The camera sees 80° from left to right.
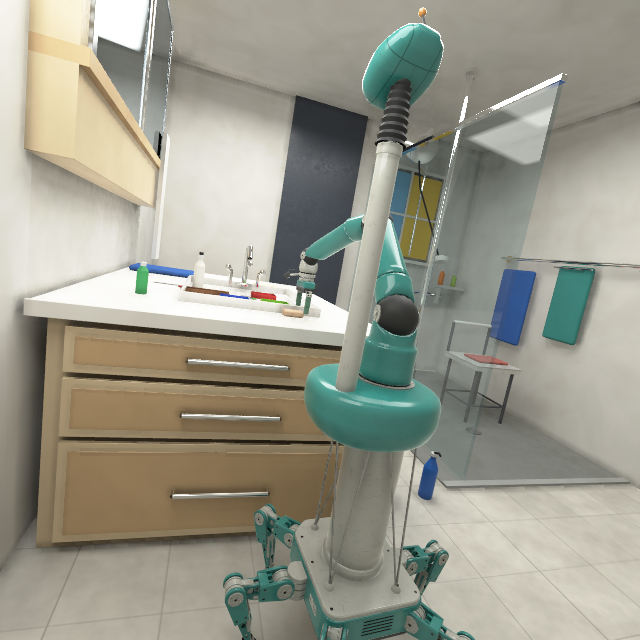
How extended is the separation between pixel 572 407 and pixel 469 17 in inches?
111.53

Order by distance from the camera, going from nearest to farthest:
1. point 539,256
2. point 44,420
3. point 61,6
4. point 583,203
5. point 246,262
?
point 61,6, point 44,420, point 246,262, point 583,203, point 539,256

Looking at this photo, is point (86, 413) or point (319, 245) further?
point (319, 245)

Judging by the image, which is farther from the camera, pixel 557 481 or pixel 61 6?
pixel 557 481

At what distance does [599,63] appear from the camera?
2.42 metres

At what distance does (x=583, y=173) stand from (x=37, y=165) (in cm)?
372.7

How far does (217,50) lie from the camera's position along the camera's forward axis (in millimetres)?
3076

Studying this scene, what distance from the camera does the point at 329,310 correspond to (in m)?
2.01

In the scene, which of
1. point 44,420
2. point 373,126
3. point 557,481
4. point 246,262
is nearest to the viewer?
point 44,420

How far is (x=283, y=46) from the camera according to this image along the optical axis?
2.85 meters

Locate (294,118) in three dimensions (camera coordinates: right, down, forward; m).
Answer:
(-0.251, -1.984, 3.712)

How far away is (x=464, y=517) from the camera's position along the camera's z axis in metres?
1.88

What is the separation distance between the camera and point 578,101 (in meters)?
2.92

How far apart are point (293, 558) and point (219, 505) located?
15.16 inches

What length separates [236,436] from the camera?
1.39 meters

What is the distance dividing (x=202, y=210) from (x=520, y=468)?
11.238 feet

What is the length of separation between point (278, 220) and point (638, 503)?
11.677 feet

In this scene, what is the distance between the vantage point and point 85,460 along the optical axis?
49.29 inches

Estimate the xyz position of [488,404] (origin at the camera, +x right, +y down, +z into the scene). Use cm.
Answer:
(166.7, 83.6, 373.0)

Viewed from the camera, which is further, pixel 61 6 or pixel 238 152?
pixel 238 152

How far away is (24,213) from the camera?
1.08 metres

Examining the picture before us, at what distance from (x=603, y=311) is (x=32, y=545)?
3612mm

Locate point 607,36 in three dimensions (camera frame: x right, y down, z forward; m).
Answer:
(1.656, -1.633, 2.171)
